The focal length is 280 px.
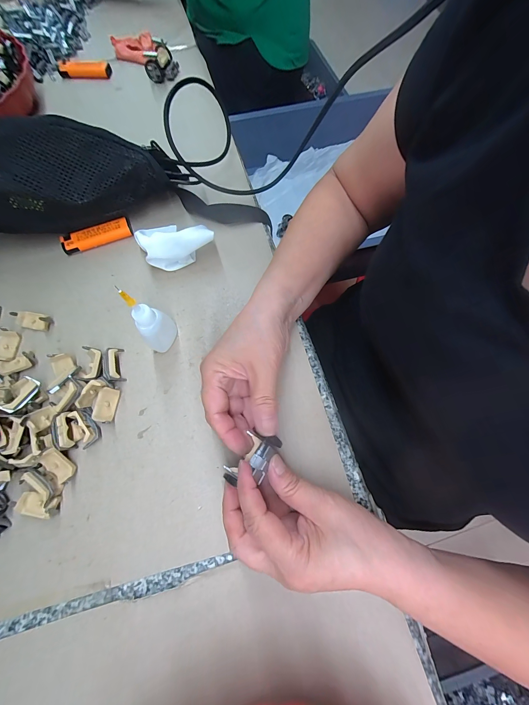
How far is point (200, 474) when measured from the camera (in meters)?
0.25

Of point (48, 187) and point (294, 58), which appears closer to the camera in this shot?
point (48, 187)

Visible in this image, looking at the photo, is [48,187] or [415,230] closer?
[415,230]

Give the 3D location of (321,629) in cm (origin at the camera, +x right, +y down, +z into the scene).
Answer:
(4.4, 21.4, 21.5)

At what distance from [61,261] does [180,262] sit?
5.87 inches

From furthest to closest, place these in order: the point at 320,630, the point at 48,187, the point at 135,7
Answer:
1. the point at 135,7
2. the point at 48,187
3. the point at 320,630

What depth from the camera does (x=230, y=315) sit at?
1.006 feet

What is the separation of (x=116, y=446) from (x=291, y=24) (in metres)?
0.92

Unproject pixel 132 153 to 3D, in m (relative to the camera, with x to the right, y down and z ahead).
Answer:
(-0.146, -0.219, 0.304)

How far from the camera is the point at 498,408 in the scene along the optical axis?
0.16 m

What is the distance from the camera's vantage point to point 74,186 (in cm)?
29.4

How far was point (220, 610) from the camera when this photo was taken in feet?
0.72

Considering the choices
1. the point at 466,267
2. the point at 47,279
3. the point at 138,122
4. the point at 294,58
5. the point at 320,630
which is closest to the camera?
the point at 466,267

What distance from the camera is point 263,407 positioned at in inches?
8.35

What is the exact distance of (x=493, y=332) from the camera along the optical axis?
155mm

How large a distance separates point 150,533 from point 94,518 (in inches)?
2.06

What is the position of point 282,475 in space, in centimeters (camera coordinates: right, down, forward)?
(1.3, 9.3, 21.0)

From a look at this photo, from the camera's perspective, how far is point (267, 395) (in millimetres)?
214

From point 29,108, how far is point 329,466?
64.3cm

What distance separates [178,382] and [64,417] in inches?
4.16

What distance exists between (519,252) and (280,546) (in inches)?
8.27

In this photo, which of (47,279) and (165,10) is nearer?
(47,279)

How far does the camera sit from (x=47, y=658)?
213mm
